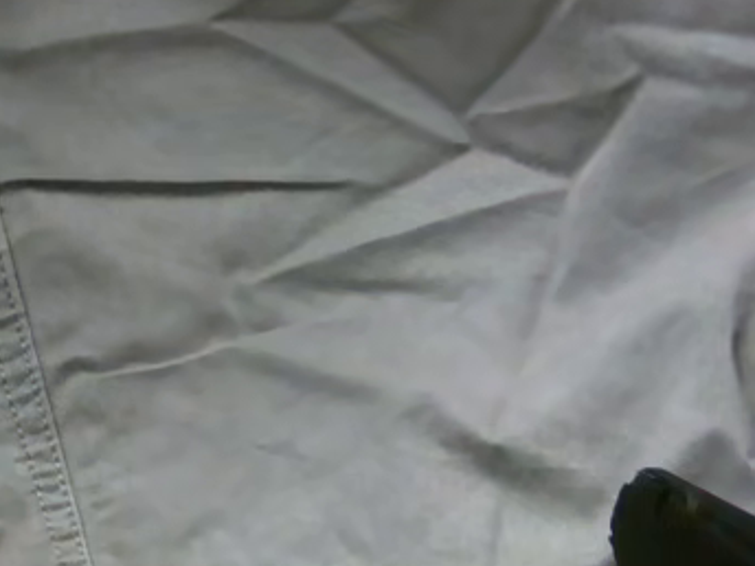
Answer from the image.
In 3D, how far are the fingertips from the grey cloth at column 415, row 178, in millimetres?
111
